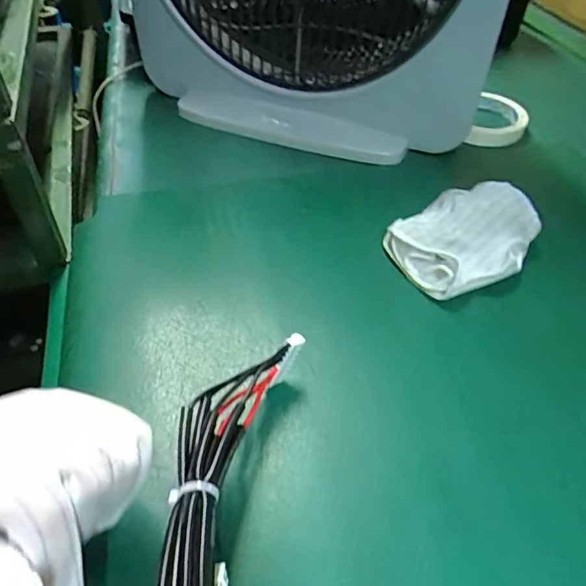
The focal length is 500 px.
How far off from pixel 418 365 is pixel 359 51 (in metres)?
0.371

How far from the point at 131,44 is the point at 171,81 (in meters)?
0.185

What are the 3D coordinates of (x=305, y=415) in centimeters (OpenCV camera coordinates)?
(0.8, 7.7, 31.7)

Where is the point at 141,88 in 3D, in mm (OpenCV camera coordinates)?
(-176, -238, 583)

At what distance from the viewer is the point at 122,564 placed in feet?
0.838

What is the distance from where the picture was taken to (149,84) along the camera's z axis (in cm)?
58.3

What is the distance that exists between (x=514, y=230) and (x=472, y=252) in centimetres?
4.0

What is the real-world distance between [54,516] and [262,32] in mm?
457

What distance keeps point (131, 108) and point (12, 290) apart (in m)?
0.257

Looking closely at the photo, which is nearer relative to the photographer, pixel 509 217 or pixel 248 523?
pixel 248 523

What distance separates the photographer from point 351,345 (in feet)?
1.221

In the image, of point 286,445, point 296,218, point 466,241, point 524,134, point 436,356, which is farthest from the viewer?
point 524,134

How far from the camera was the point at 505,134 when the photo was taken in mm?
530

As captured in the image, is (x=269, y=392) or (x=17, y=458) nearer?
(x=17, y=458)

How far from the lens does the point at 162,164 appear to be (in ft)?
1.638

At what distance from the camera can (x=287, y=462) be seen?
0.292 metres

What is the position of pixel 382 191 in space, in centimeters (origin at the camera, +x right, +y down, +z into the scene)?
(8.5, -9.6, 47.5)

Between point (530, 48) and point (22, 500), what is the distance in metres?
0.785

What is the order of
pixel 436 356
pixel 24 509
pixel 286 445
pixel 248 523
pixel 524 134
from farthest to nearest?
1. pixel 524 134
2. pixel 436 356
3. pixel 286 445
4. pixel 248 523
5. pixel 24 509

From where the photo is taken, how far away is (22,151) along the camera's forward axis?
0.321 metres

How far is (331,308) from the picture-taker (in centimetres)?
39.3

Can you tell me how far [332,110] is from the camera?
0.517 m

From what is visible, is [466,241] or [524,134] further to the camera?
[524,134]
